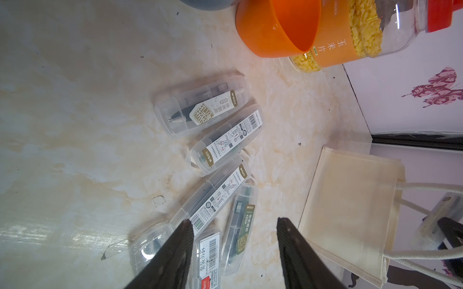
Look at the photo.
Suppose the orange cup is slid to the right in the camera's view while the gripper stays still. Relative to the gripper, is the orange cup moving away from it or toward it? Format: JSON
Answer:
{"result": "away from it"}
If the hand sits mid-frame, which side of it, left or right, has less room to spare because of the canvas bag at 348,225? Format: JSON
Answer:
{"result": "right"}
